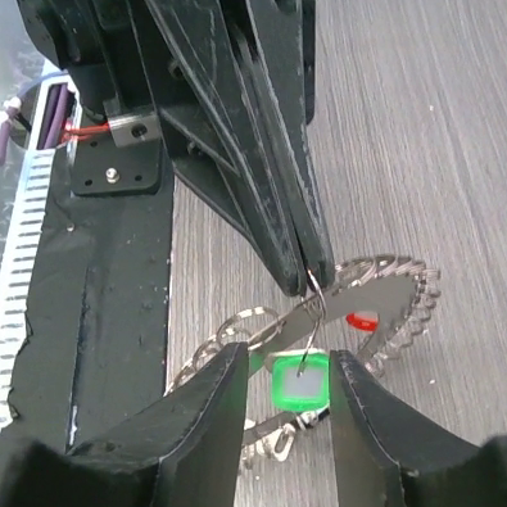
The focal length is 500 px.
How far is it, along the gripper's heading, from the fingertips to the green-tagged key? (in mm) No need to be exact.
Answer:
8 millimeters
